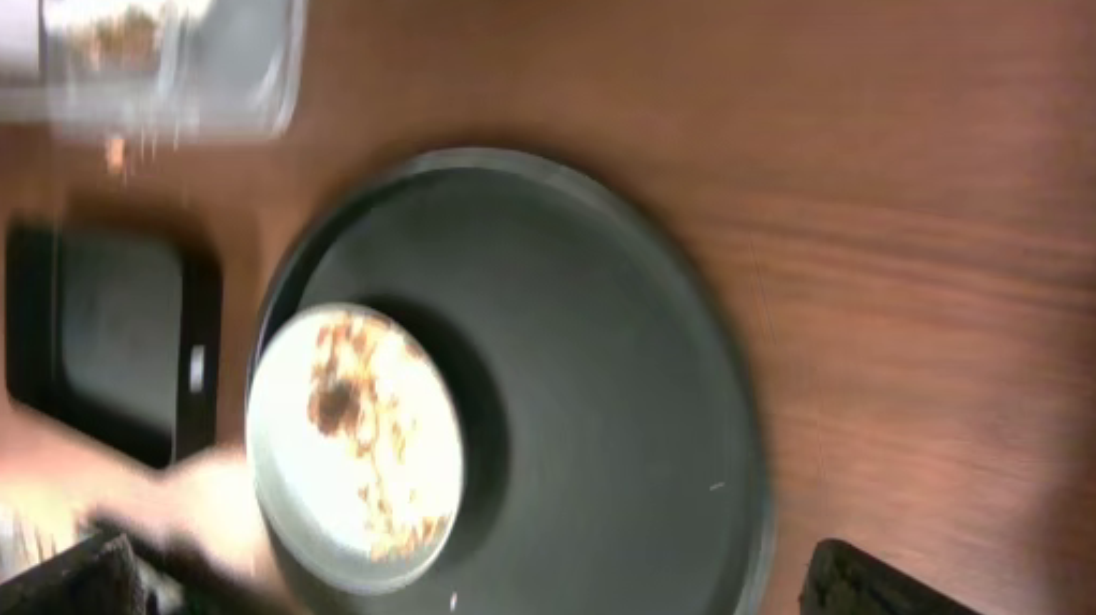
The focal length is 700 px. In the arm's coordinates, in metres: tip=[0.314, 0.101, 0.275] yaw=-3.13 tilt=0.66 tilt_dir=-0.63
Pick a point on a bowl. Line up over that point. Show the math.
Bowl: pixel (352, 423)
Spot straight below the gripper: (782, 367)
Error right in the picture: about -0.267 m
Error up in the picture: about -0.057 m
Picture right, in the arm's axes = (cos(yaw), sin(yaw)) = (cos(-3.13), sin(-3.13)) = (-1.000, -0.012)
Picture up, in the arm's axes = (-sin(yaw), cos(yaw)) = (0.012, -1.000)
Move = error right * picture right + error up * picture up = -0.267 * (-1.000, -0.012) + (-0.057) * (0.012, -1.000) = (0.266, 0.060) m
Target = tip + move = (0.314, 0.101) + (0.266, 0.060) = (0.580, 0.161) m
Distance to move = sqrt(0.266^2 + 0.060^2) = 0.273 m
Lined up to begin with (within 0.02 m)? 0.273 >= 0.02, so no
